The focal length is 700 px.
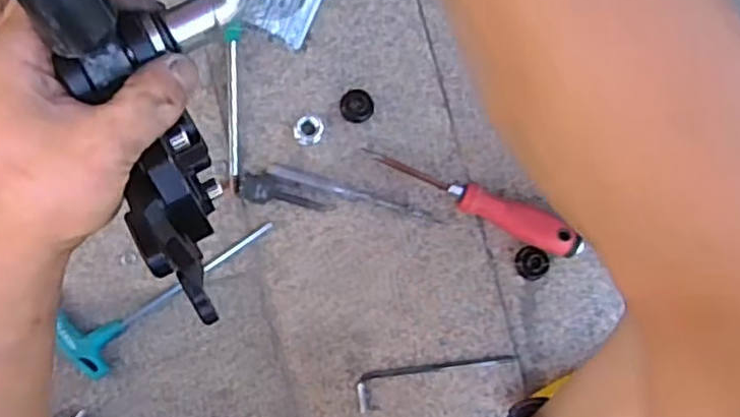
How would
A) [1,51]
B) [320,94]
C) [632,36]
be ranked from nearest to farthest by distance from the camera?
[632,36], [1,51], [320,94]

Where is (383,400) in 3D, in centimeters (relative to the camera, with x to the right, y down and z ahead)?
(1.2, 16.7, 60.3)

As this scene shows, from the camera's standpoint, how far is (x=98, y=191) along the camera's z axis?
27.1 centimetres

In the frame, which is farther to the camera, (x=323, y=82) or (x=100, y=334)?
(x=323, y=82)

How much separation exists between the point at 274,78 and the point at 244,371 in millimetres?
259

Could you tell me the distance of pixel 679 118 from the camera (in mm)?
209

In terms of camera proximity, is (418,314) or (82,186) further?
(418,314)

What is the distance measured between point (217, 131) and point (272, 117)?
2.01 inches

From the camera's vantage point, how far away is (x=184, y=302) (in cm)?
58.7

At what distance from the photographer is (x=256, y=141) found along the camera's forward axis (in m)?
0.622

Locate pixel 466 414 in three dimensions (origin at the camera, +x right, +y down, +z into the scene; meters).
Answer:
(0.084, 0.180, 0.609)

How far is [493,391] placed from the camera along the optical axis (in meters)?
0.615

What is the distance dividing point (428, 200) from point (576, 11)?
426 mm

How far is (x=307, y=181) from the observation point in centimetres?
60.4

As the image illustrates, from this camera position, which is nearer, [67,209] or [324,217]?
[67,209]

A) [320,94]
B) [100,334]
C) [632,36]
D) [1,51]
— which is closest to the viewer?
[632,36]

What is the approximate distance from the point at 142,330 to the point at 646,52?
1.587ft

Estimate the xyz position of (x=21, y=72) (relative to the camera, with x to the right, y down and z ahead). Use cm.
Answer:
(-13.4, -5.2, 26.6)

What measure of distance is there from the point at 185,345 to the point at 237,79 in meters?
0.235

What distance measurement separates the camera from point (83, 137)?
266 mm

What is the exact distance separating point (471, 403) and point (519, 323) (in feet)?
0.271

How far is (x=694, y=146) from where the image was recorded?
21.2 cm

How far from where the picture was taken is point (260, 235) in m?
0.605
